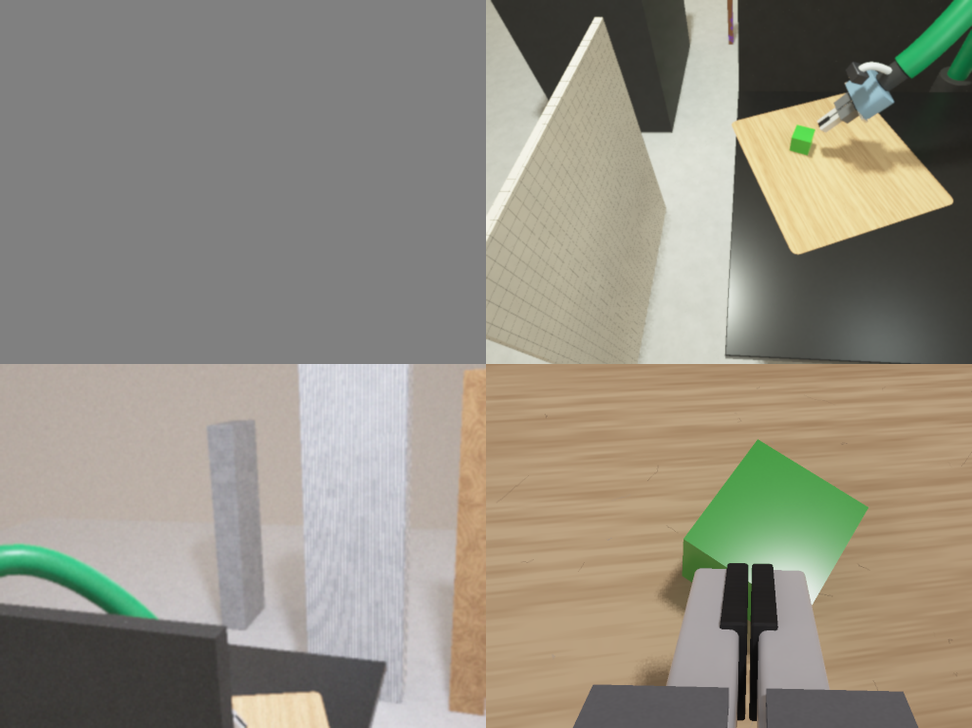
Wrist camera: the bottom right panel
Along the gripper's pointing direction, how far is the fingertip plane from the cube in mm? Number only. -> 45
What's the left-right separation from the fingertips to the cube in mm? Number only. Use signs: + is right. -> 8
